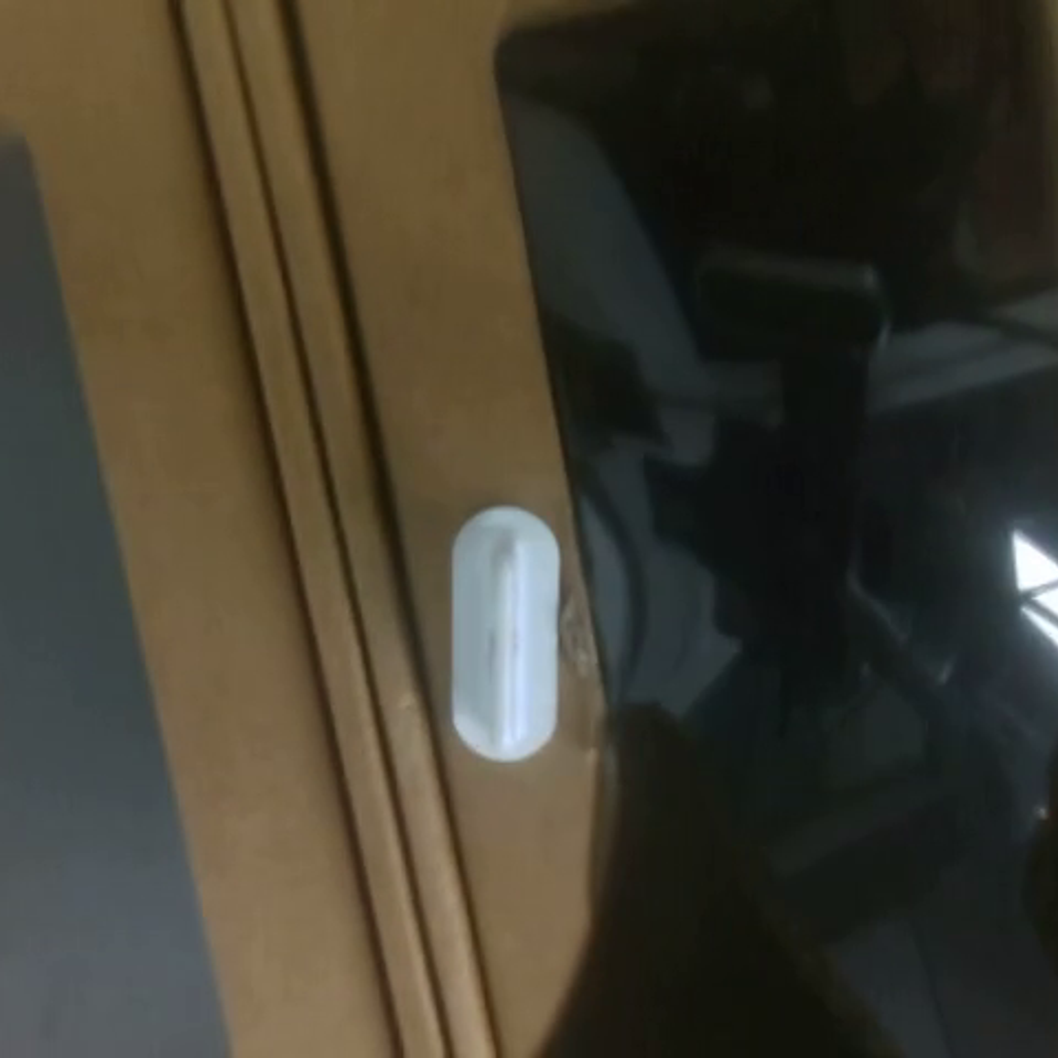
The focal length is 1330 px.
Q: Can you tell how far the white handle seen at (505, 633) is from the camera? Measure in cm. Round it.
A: 20 cm, roughly.
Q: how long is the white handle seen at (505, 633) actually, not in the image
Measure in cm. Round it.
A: Around 4 cm, longest side.
